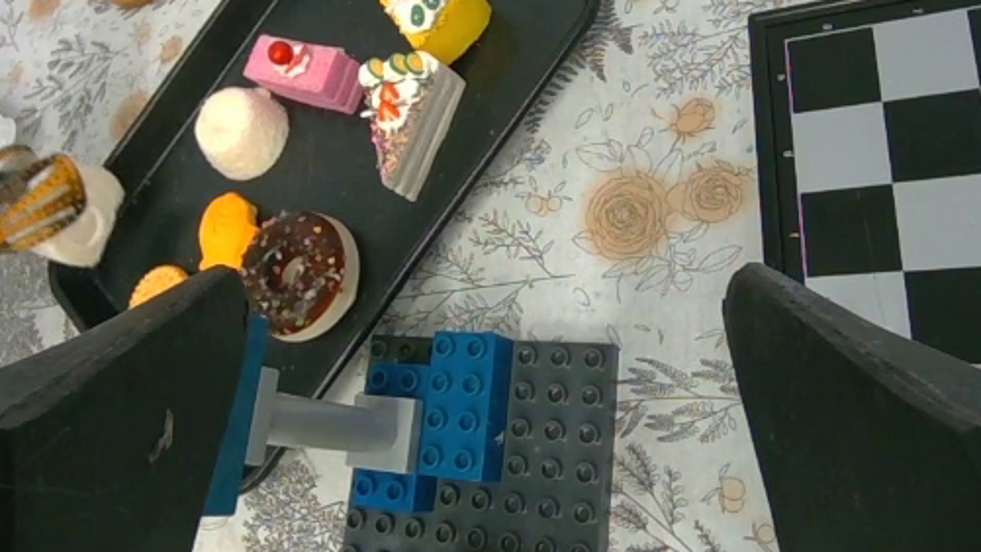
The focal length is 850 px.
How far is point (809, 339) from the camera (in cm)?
11.0
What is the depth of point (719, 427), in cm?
34.9
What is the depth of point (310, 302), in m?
0.428
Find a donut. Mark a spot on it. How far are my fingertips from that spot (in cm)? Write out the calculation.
Where the fingertips would meet: at (485, 284), depth ~ 14.9 cm
Donut: at (300, 269), depth ~ 43.5 cm
Ahead = object depth - fingertip depth = 43.5 - 14.9 = 28.6 cm
Right of the fingertips ~ -9.6 cm
Down from the fingertips ~ 2.7 cm
Straight-line distance = sqrt(ahead**2 + right**2 + down**2) = sqrt(28.6**2 + (-9.6)**2 + 2.7**2) = 30.3 cm
